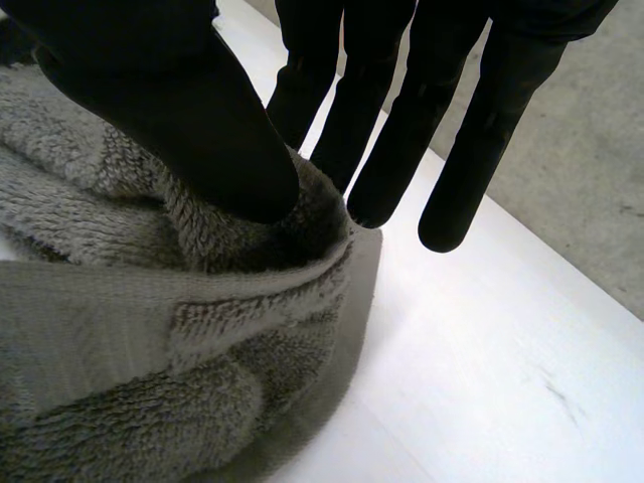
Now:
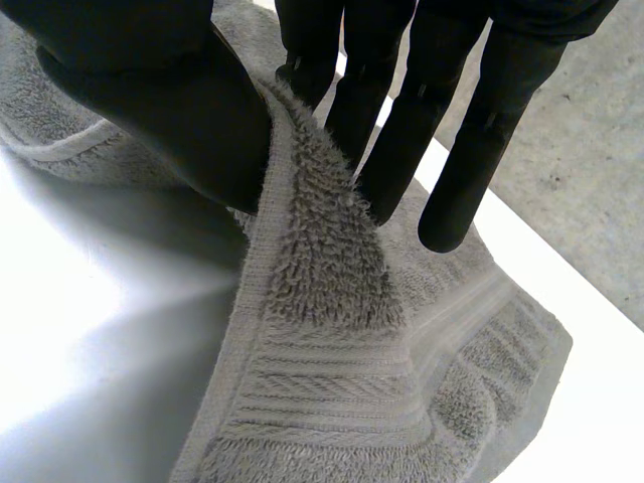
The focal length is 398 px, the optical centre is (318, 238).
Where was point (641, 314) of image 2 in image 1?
[581, 257]
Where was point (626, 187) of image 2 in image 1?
[558, 141]
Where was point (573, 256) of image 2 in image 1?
[518, 210]
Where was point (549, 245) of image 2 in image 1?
[496, 202]
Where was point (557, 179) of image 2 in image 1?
hidden
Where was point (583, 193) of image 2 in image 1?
[521, 151]
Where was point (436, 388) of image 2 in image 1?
hidden
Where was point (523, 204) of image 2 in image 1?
hidden
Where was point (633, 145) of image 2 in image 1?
[561, 101]
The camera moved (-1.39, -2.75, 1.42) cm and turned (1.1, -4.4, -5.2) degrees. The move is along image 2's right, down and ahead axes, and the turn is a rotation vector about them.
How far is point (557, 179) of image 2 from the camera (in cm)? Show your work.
Same point in image 1: hidden, so can't triangulate
Depth by eye ≈ 59.0 cm
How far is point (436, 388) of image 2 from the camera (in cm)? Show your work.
Same point in image 1: hidden, so can't triangulate
Depth by eye ≈ 22.6 cm
